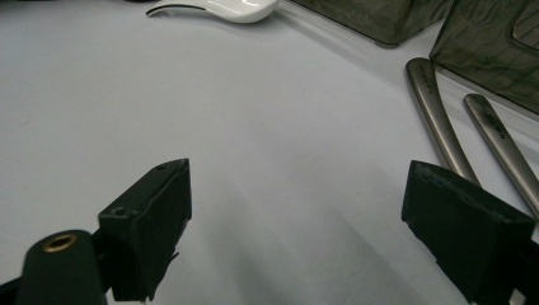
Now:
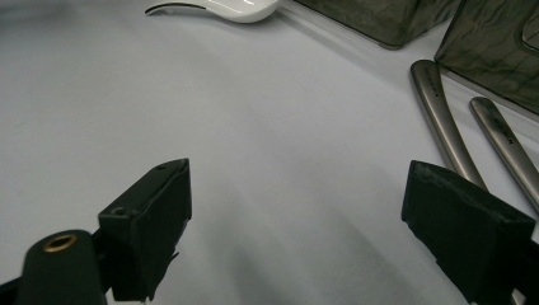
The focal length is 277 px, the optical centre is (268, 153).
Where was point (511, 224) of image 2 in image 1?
on the gripper
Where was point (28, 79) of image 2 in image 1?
[33, 80]
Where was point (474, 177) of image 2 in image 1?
[468, 173]
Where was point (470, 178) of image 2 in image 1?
[464, 174]
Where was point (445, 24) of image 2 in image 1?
[440, 23]
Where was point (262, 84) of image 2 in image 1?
[261, 83]
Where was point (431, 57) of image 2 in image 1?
[426, 55]
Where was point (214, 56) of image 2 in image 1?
[213, 56]
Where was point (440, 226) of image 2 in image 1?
on the gripper
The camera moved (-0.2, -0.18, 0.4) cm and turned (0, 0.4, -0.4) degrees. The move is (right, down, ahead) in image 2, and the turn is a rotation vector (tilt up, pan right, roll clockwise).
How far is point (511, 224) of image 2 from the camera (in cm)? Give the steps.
Same point in image 1: it moves with the camera, so can't triangulate
Depth ≈ 5.8 cm
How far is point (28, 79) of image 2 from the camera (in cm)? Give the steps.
Same point in image 1: (33, 80)
Lens distortion: small
Without the rotation = (33, 80) rotated by (0, -0.4, 0.4) degrees = (30, 78)
Disparity in x = 30 - 28 = 2 px, too small to triangulate
Depth ≈ 20.4 cm
